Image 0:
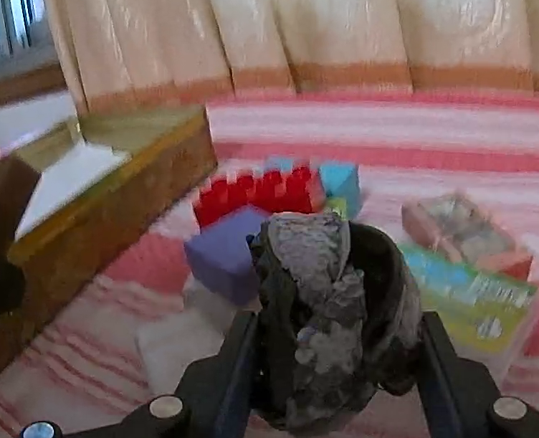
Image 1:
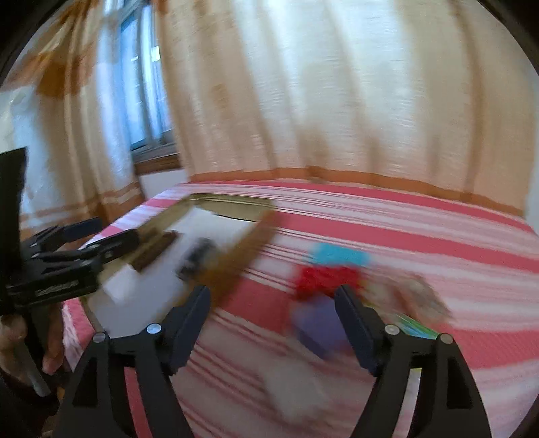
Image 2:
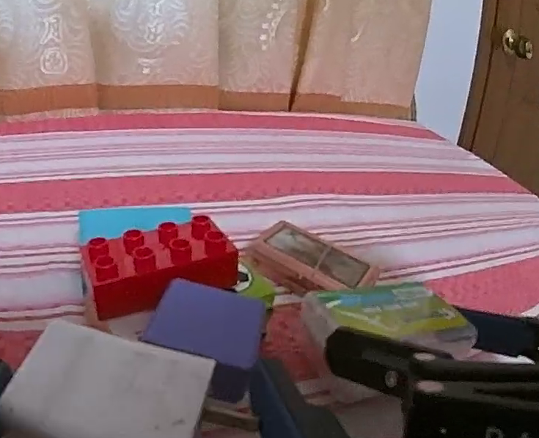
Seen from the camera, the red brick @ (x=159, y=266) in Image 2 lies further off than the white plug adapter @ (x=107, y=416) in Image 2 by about 92 mm.
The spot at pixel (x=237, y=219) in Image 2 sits 323 mm from the camera.
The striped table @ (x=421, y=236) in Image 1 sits 271 mm from the camera.
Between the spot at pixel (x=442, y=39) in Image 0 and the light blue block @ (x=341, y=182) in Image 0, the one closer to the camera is the light blue block @ (x=341, y=182) in Image 0.
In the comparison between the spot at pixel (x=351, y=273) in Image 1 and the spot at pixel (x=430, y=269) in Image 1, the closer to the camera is the spot at pixel (x=351, y=273) in Image 1.
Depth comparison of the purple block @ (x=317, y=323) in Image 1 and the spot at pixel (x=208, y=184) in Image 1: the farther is the spot at pixel (x=208, y=184) in Image 1.
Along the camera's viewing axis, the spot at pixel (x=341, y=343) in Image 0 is 88 mm out.
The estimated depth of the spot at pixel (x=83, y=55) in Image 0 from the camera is 671 mm.
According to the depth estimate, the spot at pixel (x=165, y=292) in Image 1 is 233 mm from the camera.
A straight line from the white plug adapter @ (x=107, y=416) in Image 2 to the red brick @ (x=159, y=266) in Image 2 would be 96 mm long.
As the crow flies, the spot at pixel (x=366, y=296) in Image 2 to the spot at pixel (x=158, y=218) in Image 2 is 121 mm.
